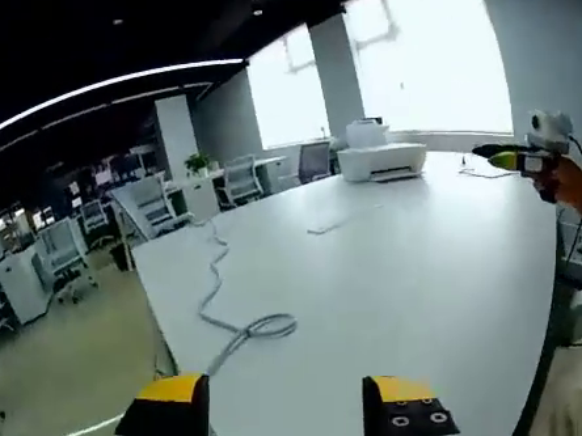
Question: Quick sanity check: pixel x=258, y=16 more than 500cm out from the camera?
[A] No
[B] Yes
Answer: [A]

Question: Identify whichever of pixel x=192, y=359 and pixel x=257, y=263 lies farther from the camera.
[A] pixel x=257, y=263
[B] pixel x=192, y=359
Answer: [A]

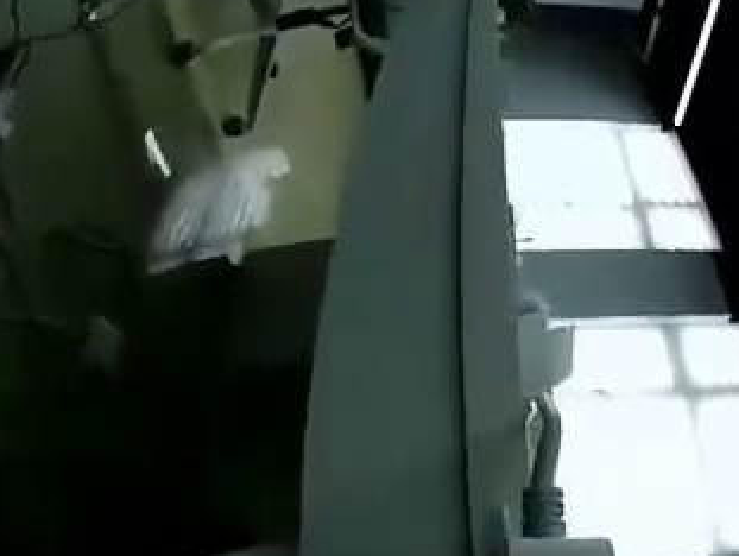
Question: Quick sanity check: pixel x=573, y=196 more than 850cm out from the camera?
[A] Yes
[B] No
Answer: [B]

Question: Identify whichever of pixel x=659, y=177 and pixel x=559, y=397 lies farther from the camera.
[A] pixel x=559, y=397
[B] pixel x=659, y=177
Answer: [B]

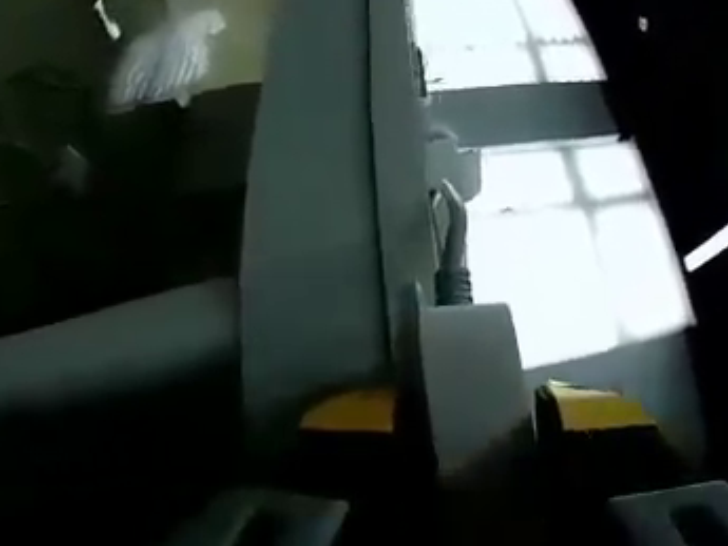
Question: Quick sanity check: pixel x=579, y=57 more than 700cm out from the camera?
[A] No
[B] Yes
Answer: [A]

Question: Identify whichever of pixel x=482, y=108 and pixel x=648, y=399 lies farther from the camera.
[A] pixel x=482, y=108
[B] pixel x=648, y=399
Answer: [A]

